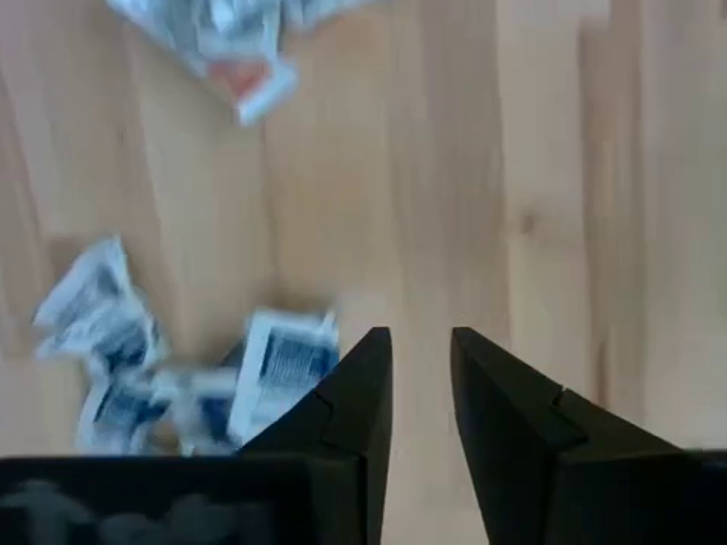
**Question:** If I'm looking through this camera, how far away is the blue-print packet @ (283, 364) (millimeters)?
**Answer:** 185 mm

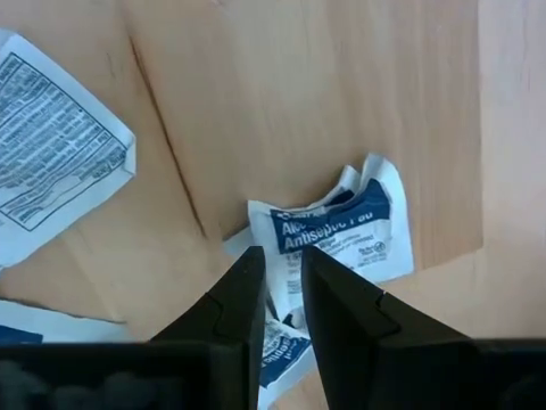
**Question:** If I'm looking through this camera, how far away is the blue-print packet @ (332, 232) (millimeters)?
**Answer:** 116 mm

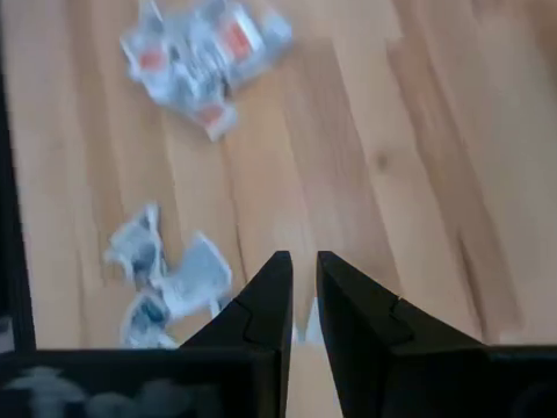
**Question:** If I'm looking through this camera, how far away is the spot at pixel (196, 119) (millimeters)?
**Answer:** 261 mm

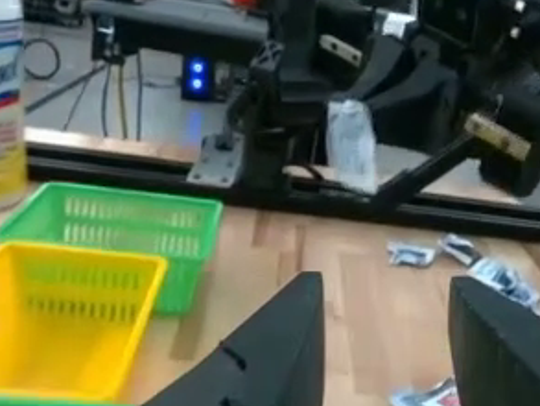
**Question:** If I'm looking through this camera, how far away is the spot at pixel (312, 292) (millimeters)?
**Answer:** 96 mm

